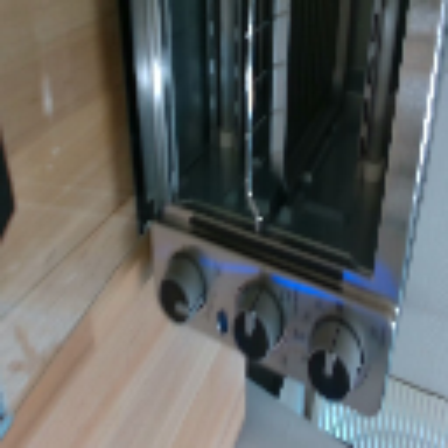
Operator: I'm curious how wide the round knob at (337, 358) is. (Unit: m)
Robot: About 0.034 m.
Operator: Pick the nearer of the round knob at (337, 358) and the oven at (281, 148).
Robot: The round knob is in front.
